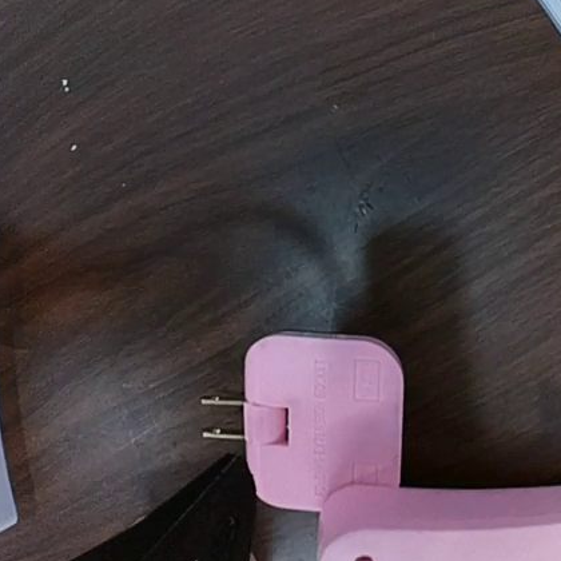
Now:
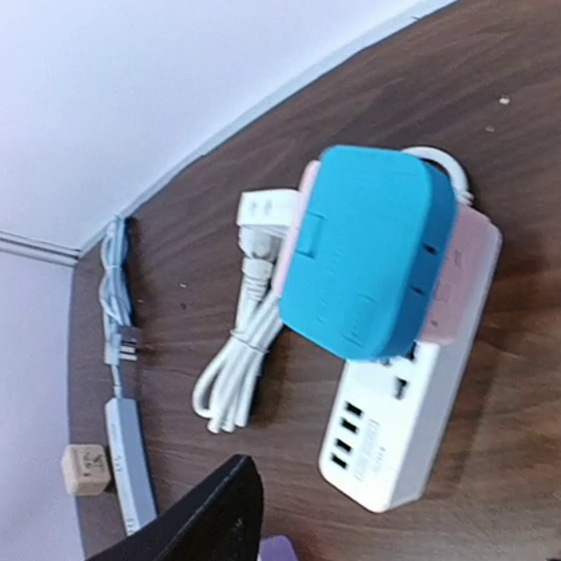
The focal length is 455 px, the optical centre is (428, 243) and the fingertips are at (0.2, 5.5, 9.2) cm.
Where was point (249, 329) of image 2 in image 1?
out of view
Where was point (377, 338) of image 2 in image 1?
out of view
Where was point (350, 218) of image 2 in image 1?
out of view
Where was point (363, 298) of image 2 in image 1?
out of view
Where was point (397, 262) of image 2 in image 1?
out of view
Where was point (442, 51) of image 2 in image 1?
out of view
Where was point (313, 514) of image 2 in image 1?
out of view
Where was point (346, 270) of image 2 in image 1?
out of view
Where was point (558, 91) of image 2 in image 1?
[35, 67]
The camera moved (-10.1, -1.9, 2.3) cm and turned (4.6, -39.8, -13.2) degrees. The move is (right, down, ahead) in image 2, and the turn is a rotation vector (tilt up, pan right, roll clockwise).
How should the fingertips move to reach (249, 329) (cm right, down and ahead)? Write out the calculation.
Same point in image 1: out of view, so can't triangulate
Depth ≈ 28.5 cm
Right of the camera ≈ -12.1 cm
Down from the camera ≈ 5.8 cm
From the fingertips = (right, down, depth) − fingertips = (-12.1, 5.8, 28.5) − (0.2, 5.5, 9.2) = (-12.3, 0.3, 19.3) cm
Is that point where the fingertips would close? no
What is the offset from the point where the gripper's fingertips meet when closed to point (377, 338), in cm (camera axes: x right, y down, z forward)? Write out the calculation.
Same point in image 1: out of view, so can't triangulate
Depth ≈ 12.4 cm
Right of the camera = (x − centre x) × depth ÷ focal length = (377 − 428) × 12.4 ÷ 455 = -1.4 cm
Down from the camera = (y − centre y) × depth ÷ focal length = (338 − 243) × 12.4 ÷ 455 = 2.6 cm
From the fingertips = (right, down, depth) − fingertips = (-1.4, 2.6, 12.4) − (0.2, 5.5, 9.2) = (-1.6, -2.9, 3.2) cm
Is that point where the fingertips would close? no
